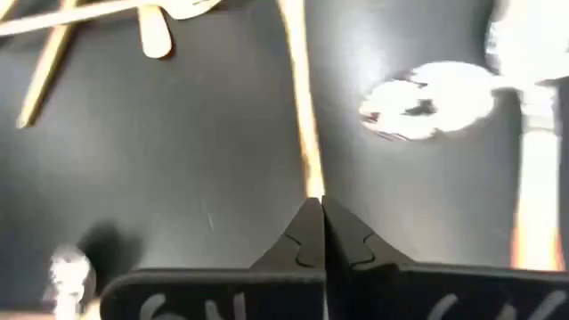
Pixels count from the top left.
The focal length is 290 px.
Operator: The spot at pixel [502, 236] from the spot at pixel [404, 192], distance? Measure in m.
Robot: around 0.069 m
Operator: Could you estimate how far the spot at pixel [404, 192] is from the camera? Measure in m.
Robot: around 0.185 m
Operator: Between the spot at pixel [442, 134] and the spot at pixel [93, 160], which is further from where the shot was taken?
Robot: the spot at pixel [93, 160]
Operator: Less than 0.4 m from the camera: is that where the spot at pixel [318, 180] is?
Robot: yes
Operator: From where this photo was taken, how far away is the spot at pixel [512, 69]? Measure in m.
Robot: around 0.156 m
